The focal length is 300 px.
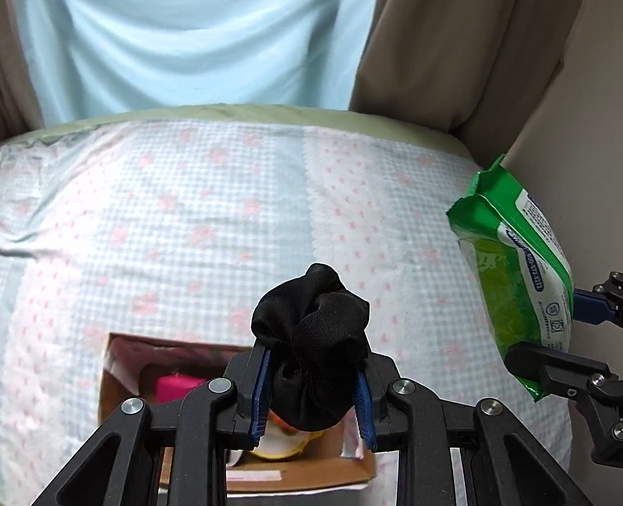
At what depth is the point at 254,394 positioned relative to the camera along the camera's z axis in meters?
0.07

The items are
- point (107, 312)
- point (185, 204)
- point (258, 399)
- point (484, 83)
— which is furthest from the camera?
point (484, 83)

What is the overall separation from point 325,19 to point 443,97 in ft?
1.44

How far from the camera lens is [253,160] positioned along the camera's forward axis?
614mm

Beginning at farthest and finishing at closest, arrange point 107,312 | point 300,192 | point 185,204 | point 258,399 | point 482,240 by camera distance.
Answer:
1. point 300,192
2. point 185,204
3. point 107,312
4. point 482,240
5. point 258,399

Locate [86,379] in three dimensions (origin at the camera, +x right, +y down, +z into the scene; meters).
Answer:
(-0.352, 0.196, 0.329)

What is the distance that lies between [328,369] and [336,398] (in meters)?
0.02

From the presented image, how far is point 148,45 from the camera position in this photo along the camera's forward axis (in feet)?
2.24

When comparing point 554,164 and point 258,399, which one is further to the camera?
point 554,164

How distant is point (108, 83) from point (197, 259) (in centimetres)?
88.5

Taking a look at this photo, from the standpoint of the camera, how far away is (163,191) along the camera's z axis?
1.765ft

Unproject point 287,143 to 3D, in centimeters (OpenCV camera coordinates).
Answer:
(-5.6, -25.6, 65.6)

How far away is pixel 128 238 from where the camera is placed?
472 millimetres

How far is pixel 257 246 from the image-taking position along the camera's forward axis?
19.99 inches

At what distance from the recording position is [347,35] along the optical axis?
0.76 metres

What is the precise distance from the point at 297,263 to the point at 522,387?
0.50 metres

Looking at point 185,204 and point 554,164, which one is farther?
point 554,164

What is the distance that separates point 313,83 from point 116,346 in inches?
38.26

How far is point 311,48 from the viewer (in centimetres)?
79.8

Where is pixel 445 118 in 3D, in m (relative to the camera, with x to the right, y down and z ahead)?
(0.417, -0.421, 0.786)

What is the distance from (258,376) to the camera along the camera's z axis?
0.271 feet

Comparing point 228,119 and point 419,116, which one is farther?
point 419,116

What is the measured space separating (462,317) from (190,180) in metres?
0.60
